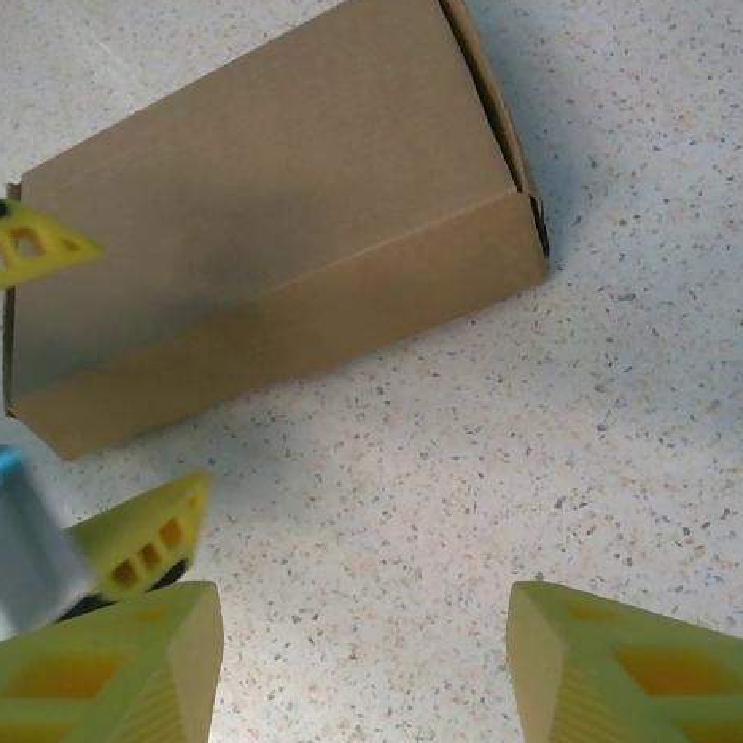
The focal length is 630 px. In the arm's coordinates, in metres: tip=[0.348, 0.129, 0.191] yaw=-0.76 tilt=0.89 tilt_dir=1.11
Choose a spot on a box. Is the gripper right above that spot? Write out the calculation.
Box: pixel (272, 255)
Where the gripper would land: (515, 621)
Offset right in the image ≈ -0.084 m
Offset up in the image ≈ 0.156 m
Image right, in the arm's axes = (cos(yaw), sin(yaw)) = (cos(-0.76), sin(-0.76)) = (0.725, -0.689)
Image up, in the arm's axes = (-sin(yaw), cos(yaw)) = (0.689, 0.725)
Move = offset right × image right + offset up × image up = -0.084 × (0.725, -0.689) + 0.156 × (0.689, 0.725) = (0.047, 0.171) m
Goal = tip + move = (0.348, 0.129) + (0.047, 0.171) = (0.395, 0.300) m
Distance to move = √(0.047² + 0.171²) = 0.177 m
Lined up (within 0.02 m)? 0.177 ≥ 0.02, so no
